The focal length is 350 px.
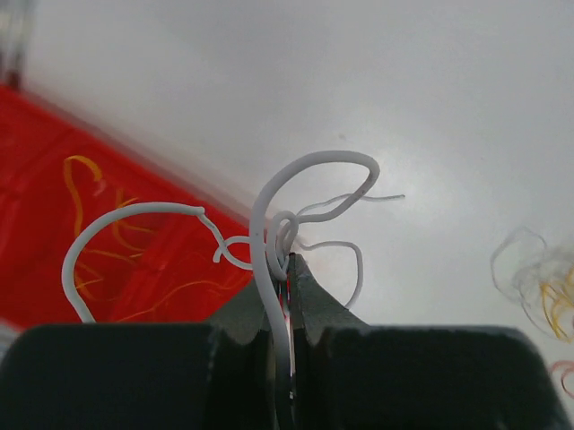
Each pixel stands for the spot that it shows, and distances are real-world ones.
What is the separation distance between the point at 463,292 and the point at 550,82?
210 millimetres

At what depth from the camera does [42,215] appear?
1.010 ft

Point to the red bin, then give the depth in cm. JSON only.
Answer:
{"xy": [81, 224], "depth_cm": 34.1}

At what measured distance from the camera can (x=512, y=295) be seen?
365mm

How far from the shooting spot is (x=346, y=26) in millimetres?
297

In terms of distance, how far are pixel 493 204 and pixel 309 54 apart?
224 millimetres

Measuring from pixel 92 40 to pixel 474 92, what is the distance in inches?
13.43

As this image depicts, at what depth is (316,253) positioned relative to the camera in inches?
14.10

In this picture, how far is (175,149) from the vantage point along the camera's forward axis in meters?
0.333

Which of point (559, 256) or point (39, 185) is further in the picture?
point (559, 256)

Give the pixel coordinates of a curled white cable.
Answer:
(314, 161)

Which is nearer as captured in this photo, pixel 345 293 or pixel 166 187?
pixel 166 187

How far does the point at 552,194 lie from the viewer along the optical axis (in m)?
0.333

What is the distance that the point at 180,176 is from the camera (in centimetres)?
34.0

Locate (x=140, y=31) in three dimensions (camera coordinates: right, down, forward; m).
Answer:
(-0.130, -0.165, 0.304)

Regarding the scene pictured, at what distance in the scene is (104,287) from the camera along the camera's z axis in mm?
367

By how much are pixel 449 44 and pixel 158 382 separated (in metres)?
0.348

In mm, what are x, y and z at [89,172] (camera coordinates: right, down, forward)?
(-177, -43, 309)
